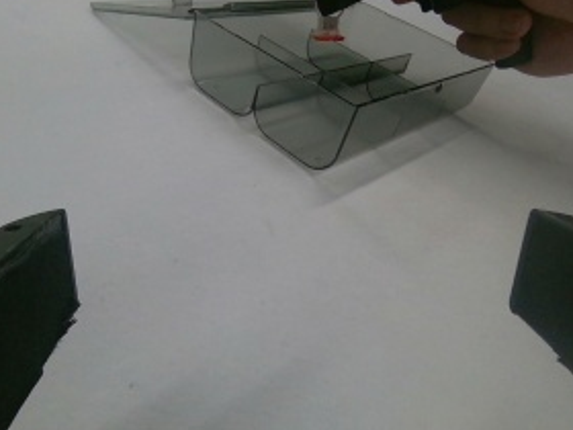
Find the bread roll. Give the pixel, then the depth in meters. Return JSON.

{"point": null, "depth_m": null}

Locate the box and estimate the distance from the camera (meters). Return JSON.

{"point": [324, 115], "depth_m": 0.224}

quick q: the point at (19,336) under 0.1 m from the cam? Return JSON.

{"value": true}

